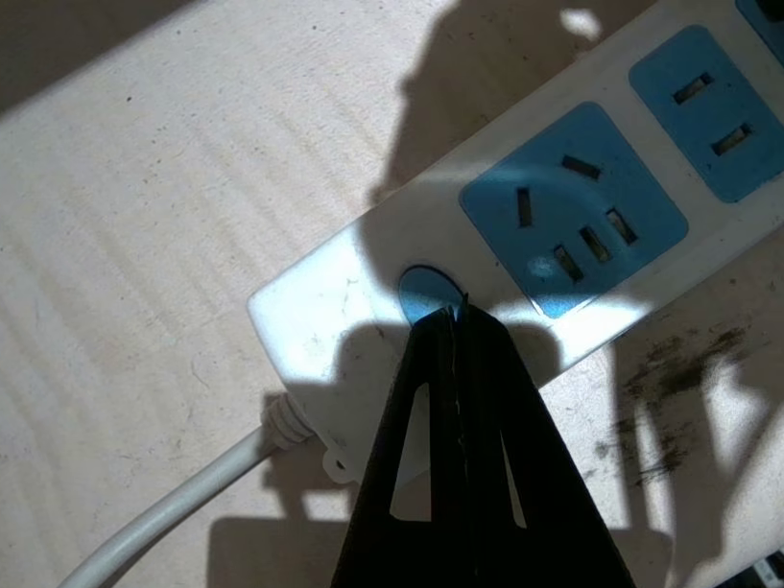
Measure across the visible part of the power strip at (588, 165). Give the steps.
True size ~ 5.8 cm
Edge pixels: (536, 90), (678, 295)
Apparent size = sqrt((678 - 536)**2 + (295 - 90)**2) = 249 px
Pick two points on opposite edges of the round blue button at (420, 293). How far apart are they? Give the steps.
True size ~ 1.3 cm
Edge pixels: (399, 299), (455, 284)
Apparent size = sqrt((455 - 399)**2 + (299 - 284)**2) = 58 px
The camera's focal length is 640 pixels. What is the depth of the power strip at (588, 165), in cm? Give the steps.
Depth = focal length * true size / apparent size = 640 * 5.8 / 249 = 14.9 cm
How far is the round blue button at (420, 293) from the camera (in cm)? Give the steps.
Depth = focal length * true size / apparent size = 640 * 1.3 / 58 = 14.3 cm
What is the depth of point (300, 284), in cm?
14.7
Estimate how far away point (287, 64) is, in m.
0.197
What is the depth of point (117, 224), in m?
0.199
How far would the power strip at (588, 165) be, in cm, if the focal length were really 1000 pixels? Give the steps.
Depth = focal length * true size / apparent size = 1000 * 5.8 / 249 = 23.3 cm
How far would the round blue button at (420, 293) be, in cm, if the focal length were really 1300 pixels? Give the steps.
Depth = focal length * true size / apparent size = 1300 * 1.3 / 58 = 29.1 cm
